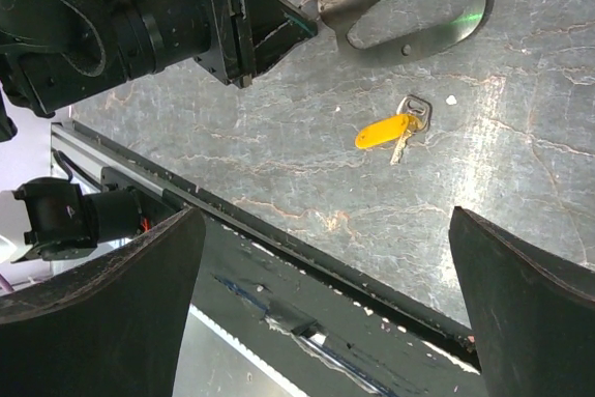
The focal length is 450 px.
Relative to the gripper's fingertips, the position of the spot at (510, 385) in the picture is lower.
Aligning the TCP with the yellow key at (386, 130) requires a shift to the right.
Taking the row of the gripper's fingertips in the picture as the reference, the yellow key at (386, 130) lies above it.
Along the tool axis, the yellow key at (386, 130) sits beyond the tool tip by 0.146 metres.
